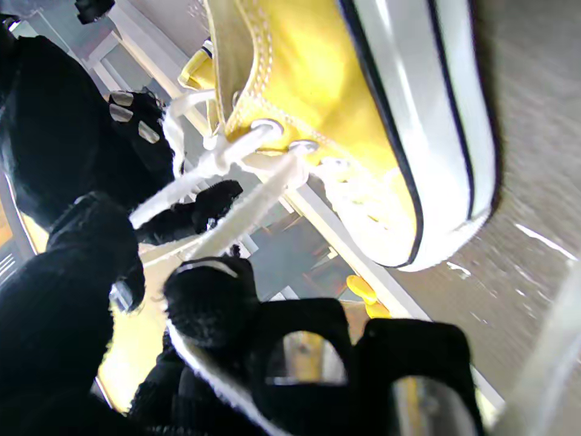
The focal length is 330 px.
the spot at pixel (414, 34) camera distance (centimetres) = 9.7
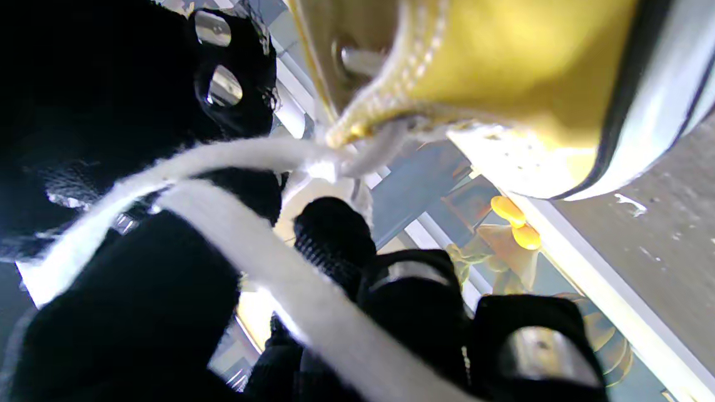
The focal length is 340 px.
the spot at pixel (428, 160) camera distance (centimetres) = 51.0
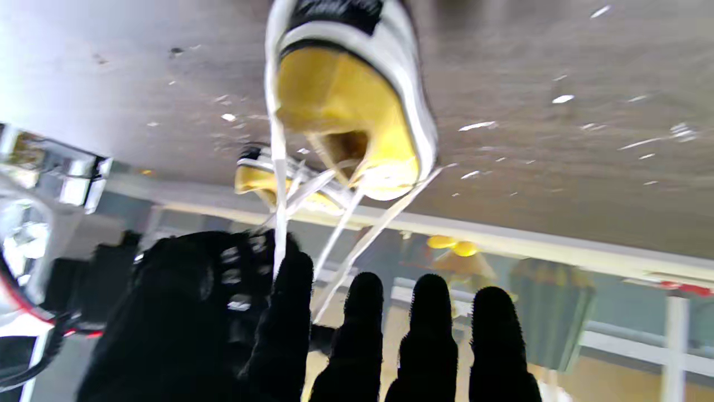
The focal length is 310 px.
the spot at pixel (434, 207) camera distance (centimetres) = 54.2
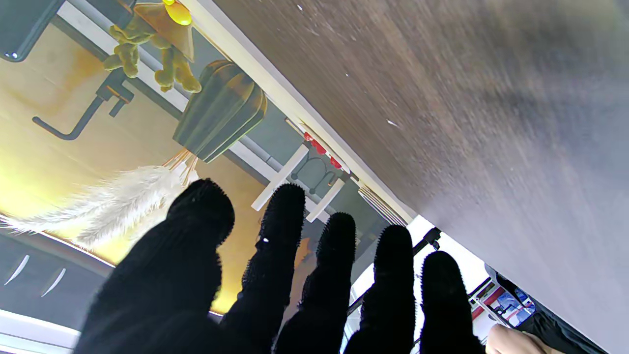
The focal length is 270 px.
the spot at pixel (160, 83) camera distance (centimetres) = 44.0
